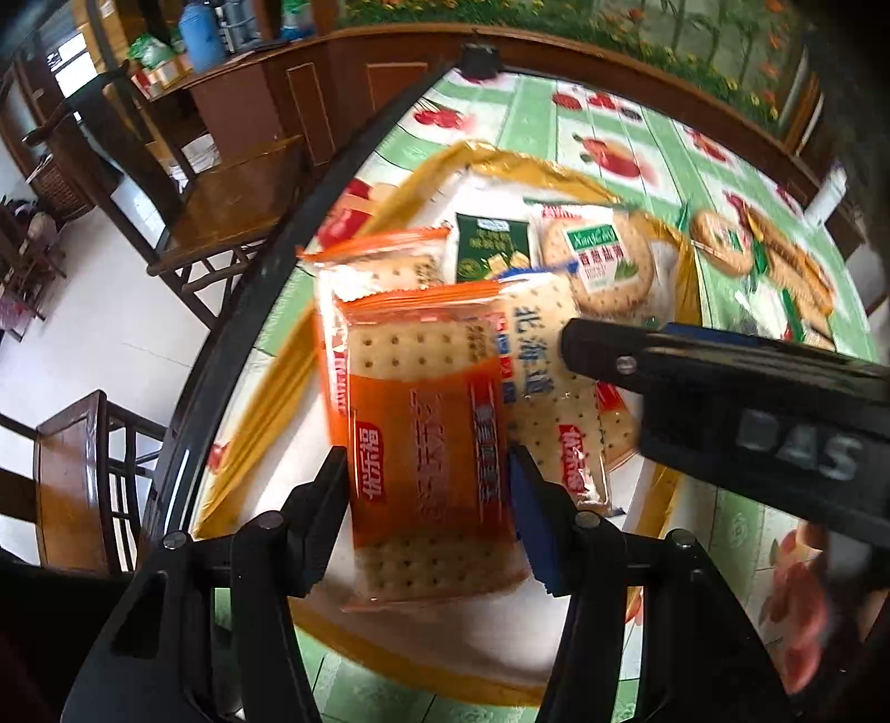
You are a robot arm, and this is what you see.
The orange pack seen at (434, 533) is fixed. To meet it, should the green label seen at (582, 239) go farther from the camera or closer to the camera? Reply with one of those two words.

closer

Compared with 2.4 cm, is the orange pack narrower? Return a boolean.

false

Which way across the photo must the orange pack be dragged so that it reaches the green label? Answer right or left.

right

Which is it in the photo: is the green label up or down from the orange pack?

up

